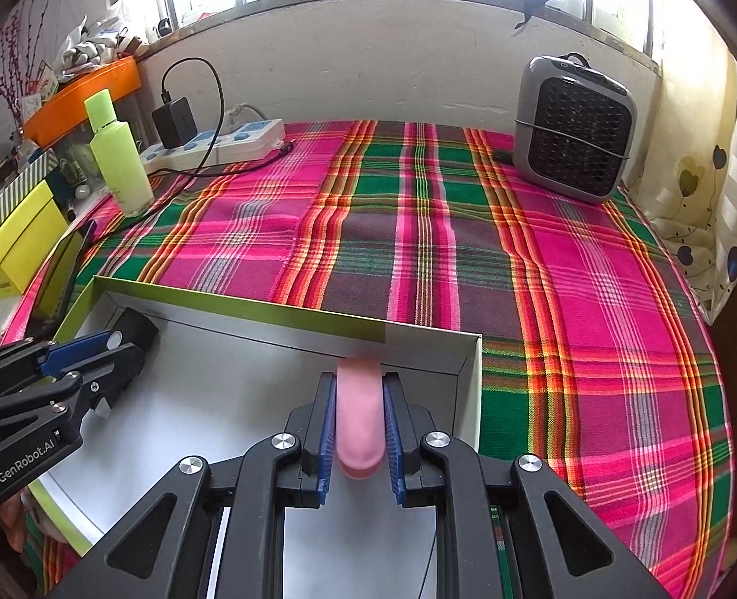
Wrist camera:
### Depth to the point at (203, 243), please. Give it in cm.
20.9 centimeters

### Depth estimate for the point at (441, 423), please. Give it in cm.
12.1 centimeters

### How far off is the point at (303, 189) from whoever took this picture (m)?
0.247 meters

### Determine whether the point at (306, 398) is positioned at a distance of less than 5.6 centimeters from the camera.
nope

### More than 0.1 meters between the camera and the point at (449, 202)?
yep

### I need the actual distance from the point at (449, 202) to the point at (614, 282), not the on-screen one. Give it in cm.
14.6 centimeters

